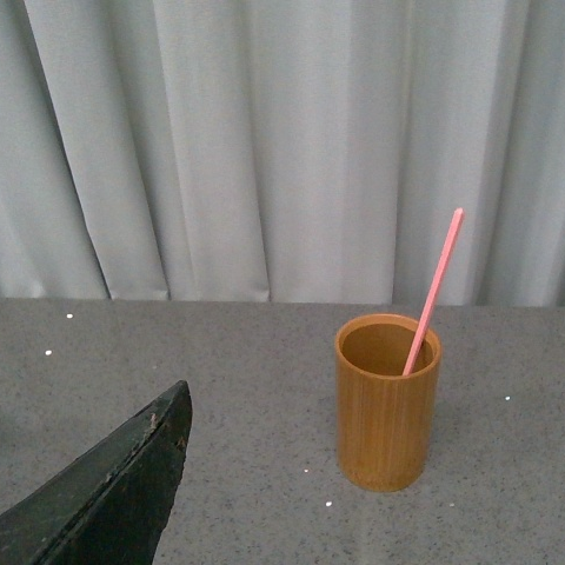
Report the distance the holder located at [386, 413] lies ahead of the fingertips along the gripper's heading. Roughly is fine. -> 0.18 m
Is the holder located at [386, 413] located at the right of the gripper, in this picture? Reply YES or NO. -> YES
